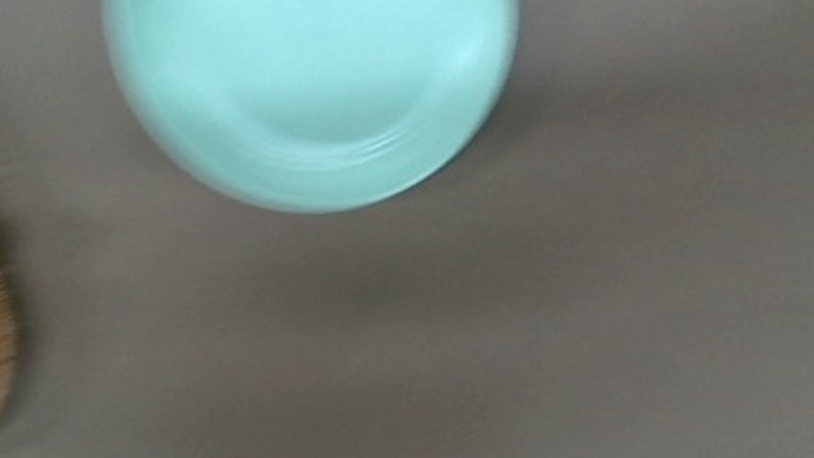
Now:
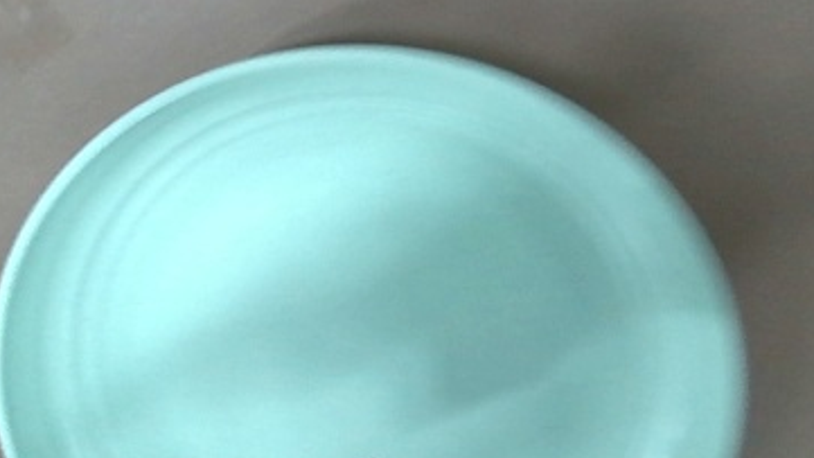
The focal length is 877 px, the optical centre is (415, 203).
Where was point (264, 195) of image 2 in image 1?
out of view
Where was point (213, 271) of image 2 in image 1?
out of view
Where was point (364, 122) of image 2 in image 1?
out of view
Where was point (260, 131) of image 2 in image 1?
out of view
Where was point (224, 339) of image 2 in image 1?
out of view
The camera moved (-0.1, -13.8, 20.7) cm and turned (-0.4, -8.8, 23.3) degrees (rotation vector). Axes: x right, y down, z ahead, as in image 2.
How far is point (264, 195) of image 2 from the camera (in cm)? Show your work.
Same point in image 1: out of view, so can't triangulate
Depth by eye ~ 23.7 cm
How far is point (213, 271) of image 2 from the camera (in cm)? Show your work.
Same point in image 1: out of view, so can't triangulate
Depth by eye ~ 24.4 cm
